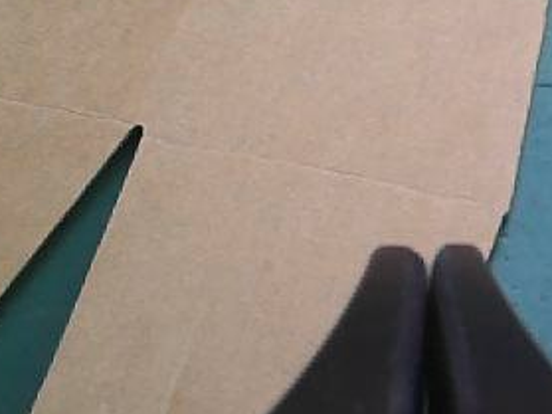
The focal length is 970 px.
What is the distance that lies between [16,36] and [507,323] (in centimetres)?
22.1

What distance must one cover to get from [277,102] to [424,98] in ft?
0.132

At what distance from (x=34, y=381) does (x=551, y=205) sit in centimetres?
13.2

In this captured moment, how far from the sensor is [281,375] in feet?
0.792

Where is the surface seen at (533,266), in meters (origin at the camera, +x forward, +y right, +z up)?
(0.242, 0.064, -0.015)

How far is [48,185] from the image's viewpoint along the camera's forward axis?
269mm

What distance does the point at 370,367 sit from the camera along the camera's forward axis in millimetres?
92

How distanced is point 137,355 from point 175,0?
0.101m

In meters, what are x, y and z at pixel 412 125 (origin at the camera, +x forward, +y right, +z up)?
(0.261, 0.036, 0.021)

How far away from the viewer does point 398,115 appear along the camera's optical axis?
0.263m

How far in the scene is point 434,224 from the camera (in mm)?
250

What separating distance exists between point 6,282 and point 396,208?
0.321 ft

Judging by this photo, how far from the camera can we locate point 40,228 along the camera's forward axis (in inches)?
10.40

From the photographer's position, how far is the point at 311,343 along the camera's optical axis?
0.798 feet

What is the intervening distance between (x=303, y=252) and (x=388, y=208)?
0.024 meters

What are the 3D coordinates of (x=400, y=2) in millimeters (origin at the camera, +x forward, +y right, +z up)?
(277, 35, 58)

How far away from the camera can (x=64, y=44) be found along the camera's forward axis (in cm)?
28.5

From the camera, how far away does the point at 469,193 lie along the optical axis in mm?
252
